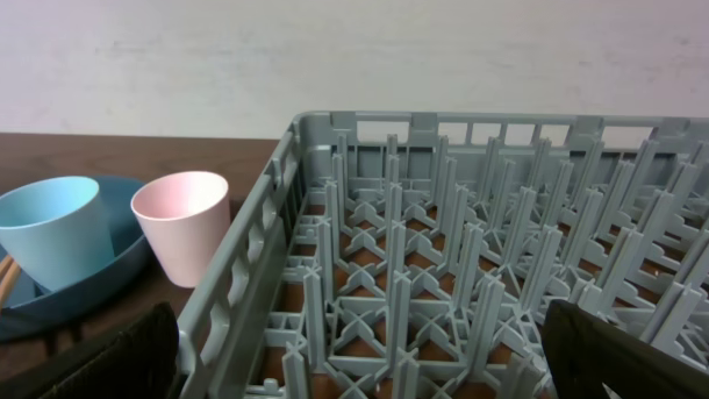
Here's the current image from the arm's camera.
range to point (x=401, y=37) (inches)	20.8
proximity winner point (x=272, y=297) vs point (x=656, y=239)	point (x=272, y=297)
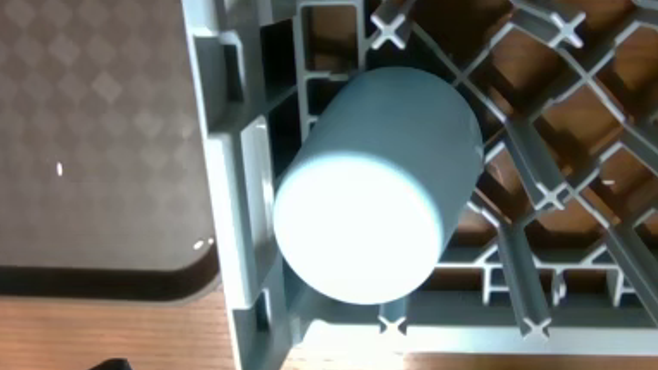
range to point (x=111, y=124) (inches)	11.6
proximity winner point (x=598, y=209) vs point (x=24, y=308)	point (x=598, y=209)
